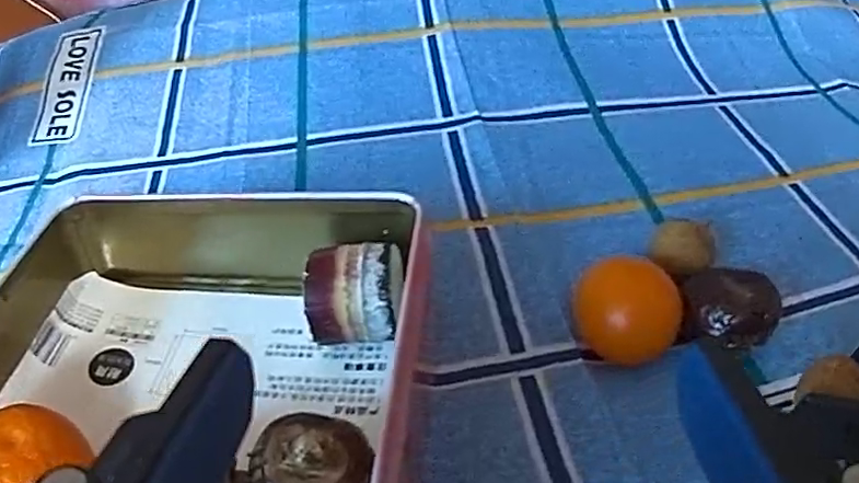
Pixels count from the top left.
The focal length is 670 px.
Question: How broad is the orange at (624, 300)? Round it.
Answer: Roughly 4 cm

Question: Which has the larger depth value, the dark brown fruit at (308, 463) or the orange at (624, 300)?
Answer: The orange

